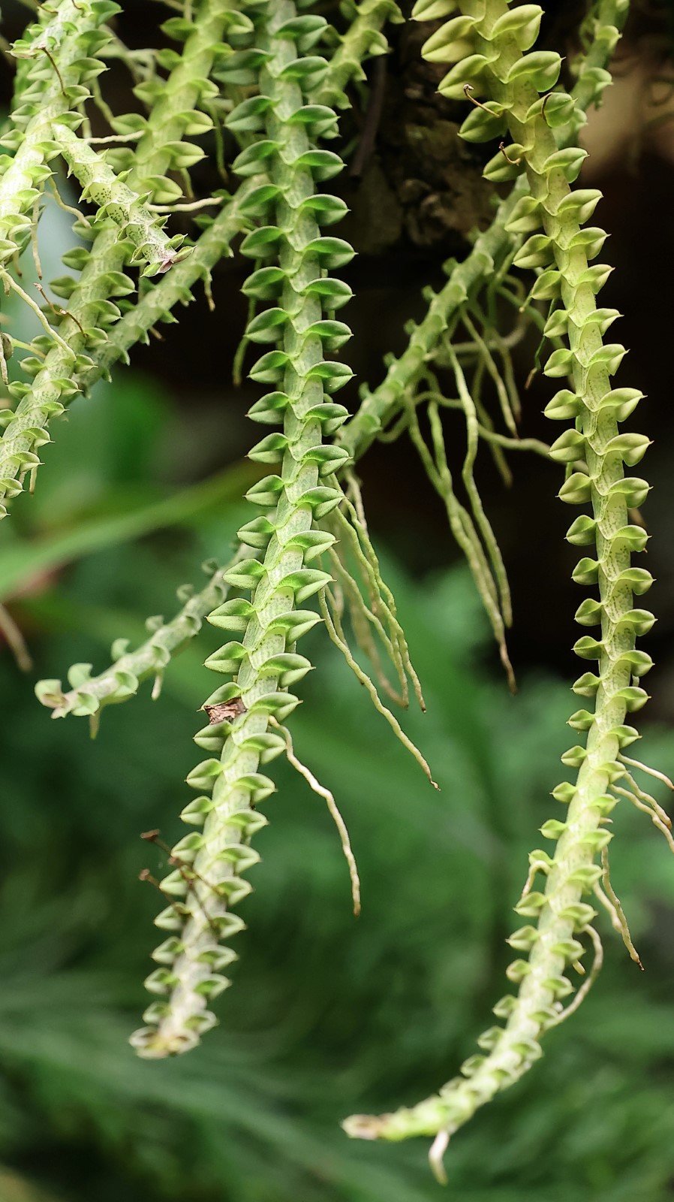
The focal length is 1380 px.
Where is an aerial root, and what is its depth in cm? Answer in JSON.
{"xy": [364, 678], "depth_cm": 24.4}
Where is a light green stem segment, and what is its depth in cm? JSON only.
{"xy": [119, 204], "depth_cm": 23.2}
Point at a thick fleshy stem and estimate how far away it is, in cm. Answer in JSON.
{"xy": [136, 659], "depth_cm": 26.0}
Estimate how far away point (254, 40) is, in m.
0.266
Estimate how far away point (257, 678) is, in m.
0.231
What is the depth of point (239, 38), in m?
0.266
